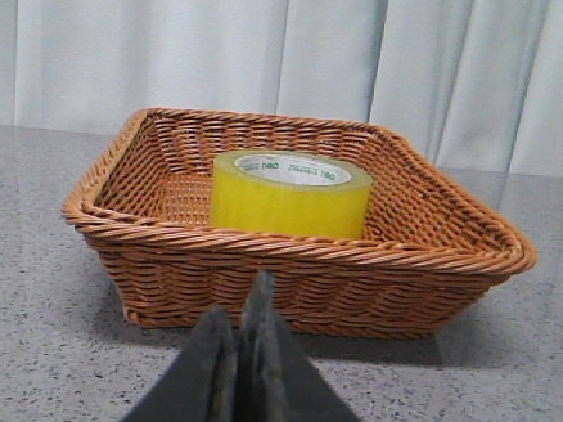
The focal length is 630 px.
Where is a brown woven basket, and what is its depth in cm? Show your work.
Position in the image: (161, 263)
Endpoints: (63, 213), (521, 234)
Apparent size = sqrt((521 - 63)**2 + (234 - 213)**2) = 458 px
Physical size ~ 23.8 cm
Distance from the camera = focal length * physical size / apparent size = 630 * 23.8 / 458 = 32.7 cm
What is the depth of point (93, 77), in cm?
76.0
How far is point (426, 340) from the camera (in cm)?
35.6
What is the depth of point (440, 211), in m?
0.418
